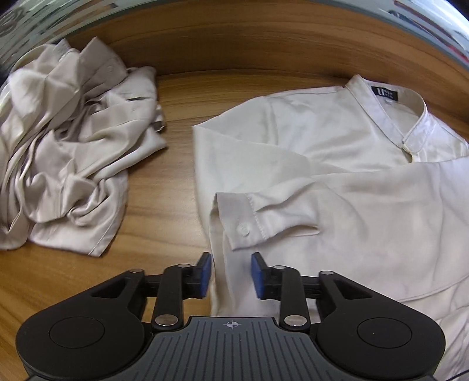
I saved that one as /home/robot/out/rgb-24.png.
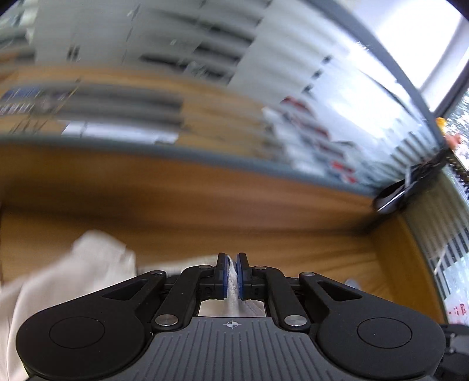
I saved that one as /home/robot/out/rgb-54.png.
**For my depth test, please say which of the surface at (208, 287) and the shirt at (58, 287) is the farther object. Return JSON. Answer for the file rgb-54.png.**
{"result": "shirt at (58, 287)"}

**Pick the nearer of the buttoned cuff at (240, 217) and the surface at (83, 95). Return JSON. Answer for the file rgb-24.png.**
{"result": "buttoned cuff at (240, 217)"}

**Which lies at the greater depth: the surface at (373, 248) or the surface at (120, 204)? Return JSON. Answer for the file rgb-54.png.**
{"result": "surface at (373, 248)"}

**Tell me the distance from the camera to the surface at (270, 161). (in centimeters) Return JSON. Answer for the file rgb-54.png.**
{"result_cm": 25.1}

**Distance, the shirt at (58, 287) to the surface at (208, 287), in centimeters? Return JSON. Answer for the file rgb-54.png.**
{"result_cm": 20.3}

